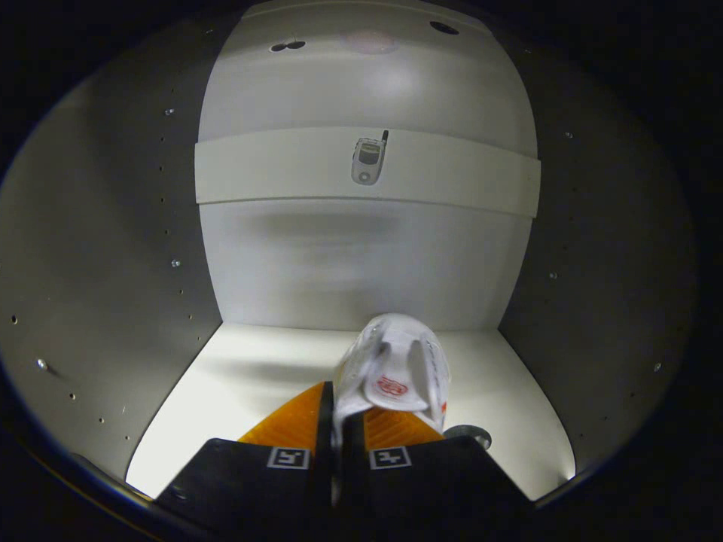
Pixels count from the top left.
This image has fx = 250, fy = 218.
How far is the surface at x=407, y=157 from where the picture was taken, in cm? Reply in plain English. The surface at x=407, y=157 appears at a camera distance of 18.5 centimetres.
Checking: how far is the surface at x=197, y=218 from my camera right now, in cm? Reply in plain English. From the lens, the surface at x=197, y=218 is about 20.0 centimetres away.
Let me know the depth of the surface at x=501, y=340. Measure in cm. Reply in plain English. The depth at the surface at x=501, y=340 is 24.5 centimetres.
